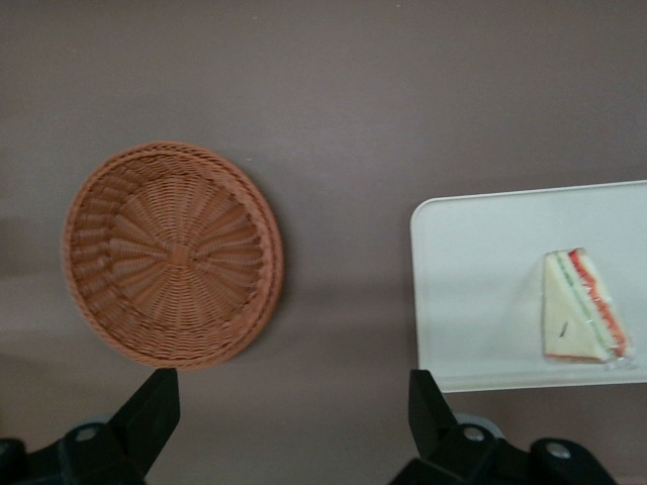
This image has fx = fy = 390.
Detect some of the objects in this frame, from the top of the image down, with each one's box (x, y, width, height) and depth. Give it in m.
brown wicker basket: [64, 142, 219, 227]; 0.535 m
white rectangular tray: [411, 181, 236, 211]; 0.520 m

